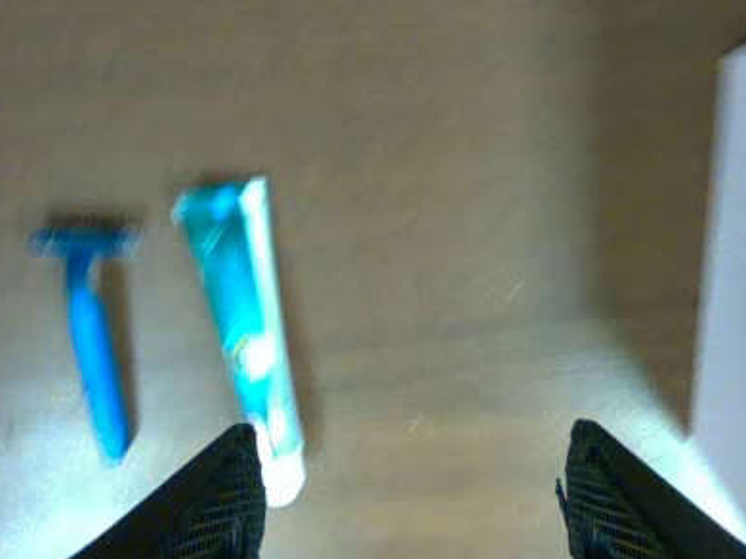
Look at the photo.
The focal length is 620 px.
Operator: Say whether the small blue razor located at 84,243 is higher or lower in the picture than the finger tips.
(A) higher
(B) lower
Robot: A
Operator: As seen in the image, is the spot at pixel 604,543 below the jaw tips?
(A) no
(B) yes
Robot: B
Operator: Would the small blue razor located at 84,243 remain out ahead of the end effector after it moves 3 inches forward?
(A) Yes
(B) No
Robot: A
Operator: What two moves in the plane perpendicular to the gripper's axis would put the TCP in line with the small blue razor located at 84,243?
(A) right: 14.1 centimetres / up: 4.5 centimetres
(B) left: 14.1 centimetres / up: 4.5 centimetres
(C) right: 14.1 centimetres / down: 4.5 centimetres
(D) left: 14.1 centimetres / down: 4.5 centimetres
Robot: D
